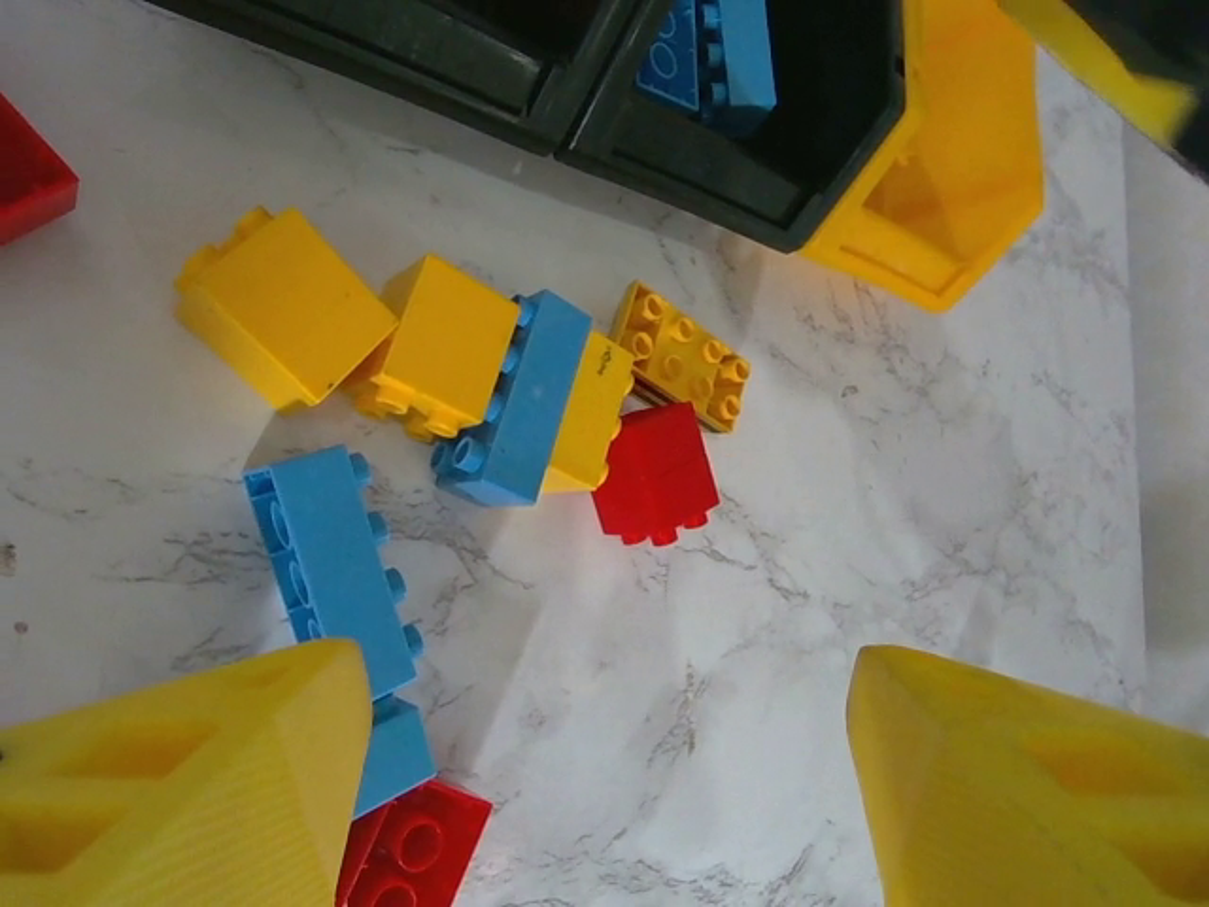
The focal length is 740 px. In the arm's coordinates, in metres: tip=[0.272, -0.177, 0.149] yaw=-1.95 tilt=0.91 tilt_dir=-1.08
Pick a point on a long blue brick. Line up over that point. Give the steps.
Long blue brick: pixel (325, 558)
Spot straight below the gripper: (328, 614)
Gap right in the picture ≈ -0.002 m
Gap up in the picture ≈ 0.013 m
Picture right, in the arm's axes = (cos(yaw), sin(yaw)) = (cos(-1.95), sin(-1.95)) = (-0.370, -0.929)
Picture up, in the arm's axes = (-sin(yaw), cos(yaw)) = (0.929, -0.370)
Move = gap right × picture right + gap up × picture up = -0.002 × (-0.370, -0.929) + 0.013 × (0.929, -0.370) = (0.013, -0.003) m
Goal = tip + move = (0.272, -0.177) + (0.013, -0.003) = (0.285, -0.180) m
Length of the move = √(0.013² + (-0.003)²) = 0.013 m
Lined up before the move (within 0.02 m)? 0.013 < 0.02, so yes
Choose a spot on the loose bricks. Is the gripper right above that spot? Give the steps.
Loose bricks: pixel (454, 350)
Spot straight below the gripper: (328, 614)
Gap right in the picture ≈ 0.029 m
Gap up in the picture ≈ 0.070 m
Picture right, in the arm's axes = (cos(yaw), sin(yaw)) = (cos(-1.95), sin(-1.95)) = (-0.370, -0.929)
Picture up, in the arm's axes = (-sin(yaw), cos(yaw)) = (0.929, -0.370)
Move = gap right × picture right + gap up × picture up = 0.029 × (-0.370, -0.929) + 0.070 × (0.929, -0.370) = (0.054, -0.053) m
Goal = tip + move = (0.272, -0.177) + (0.054, -0.053) = (0.326, -0.230) m
Length of the move = √(0.054² + (-0.053)²) = 0.076 m
Lined up (within 0.02 m)? 0.076 ≥ 0.02, so no
